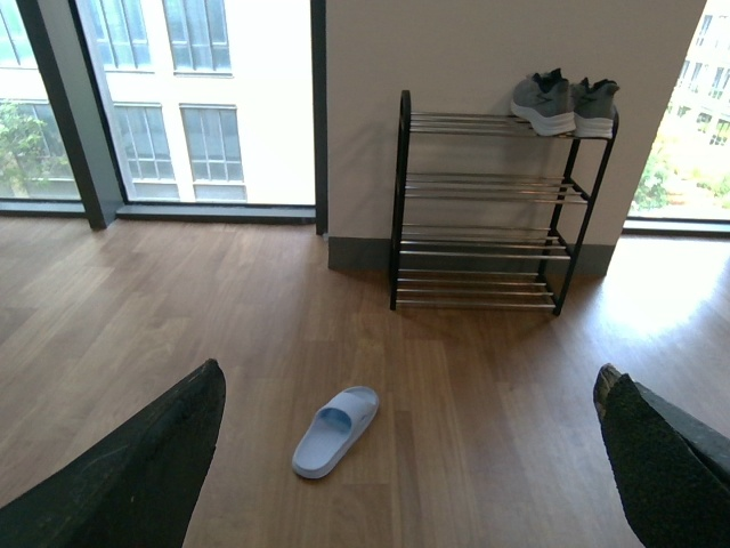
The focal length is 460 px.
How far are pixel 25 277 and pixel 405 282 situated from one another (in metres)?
1.118

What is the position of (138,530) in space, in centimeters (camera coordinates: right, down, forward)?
(-3.6, 4.0, 7.1)

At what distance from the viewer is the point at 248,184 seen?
188.0 cm

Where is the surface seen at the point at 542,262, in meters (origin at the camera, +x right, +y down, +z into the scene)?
(0.550, -0.056, 1.403)

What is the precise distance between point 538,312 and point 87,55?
1678 mm

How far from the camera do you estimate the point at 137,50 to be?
5.351 ft

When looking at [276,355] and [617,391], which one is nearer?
[617,391]

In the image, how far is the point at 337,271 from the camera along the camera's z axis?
1377 mm

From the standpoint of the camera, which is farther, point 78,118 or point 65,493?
point 78,118

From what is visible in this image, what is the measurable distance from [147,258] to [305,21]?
0.974 meters

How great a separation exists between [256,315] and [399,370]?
41.3 cm

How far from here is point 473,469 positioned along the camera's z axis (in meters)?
0.798

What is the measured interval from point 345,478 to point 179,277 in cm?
82.9

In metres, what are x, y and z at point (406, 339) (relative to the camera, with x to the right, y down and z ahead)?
(0.101, 0.143, 1.096)

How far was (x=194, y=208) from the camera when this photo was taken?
5.813 ft

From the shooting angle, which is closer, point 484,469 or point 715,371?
point 484,469

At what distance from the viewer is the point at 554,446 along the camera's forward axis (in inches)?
33.04

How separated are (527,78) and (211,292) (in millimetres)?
1020

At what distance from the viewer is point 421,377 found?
38.84 inches

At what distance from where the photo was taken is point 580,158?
4.254ft

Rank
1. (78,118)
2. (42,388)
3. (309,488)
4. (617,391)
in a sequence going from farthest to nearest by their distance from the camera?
1. (78,118)
2. (42,388)
3. (309,488)
4. (617,391)

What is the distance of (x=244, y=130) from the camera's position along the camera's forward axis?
1786 millimetres

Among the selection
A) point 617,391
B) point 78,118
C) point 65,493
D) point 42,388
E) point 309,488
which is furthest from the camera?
point 78,118
